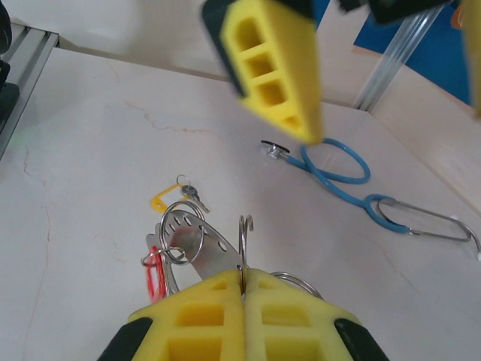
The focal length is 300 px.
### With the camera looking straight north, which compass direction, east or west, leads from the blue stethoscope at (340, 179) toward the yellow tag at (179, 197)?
West.

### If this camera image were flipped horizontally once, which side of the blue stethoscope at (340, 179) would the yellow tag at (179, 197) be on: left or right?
Right.

